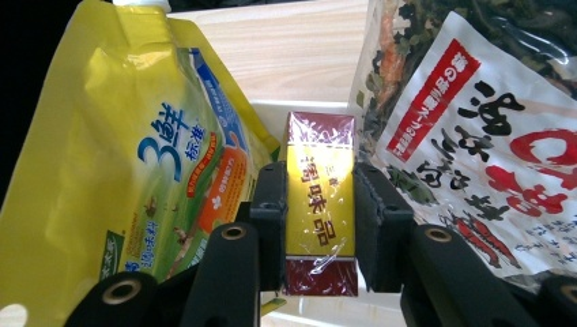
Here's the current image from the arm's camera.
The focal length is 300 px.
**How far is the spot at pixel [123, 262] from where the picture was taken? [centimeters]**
Roughly 10.0 centimeters.

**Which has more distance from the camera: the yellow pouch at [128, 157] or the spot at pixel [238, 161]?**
The spot at pixel [238, 161] is farther.

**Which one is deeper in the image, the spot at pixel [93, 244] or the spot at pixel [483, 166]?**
My answer is the spot at pixel [483, 166].

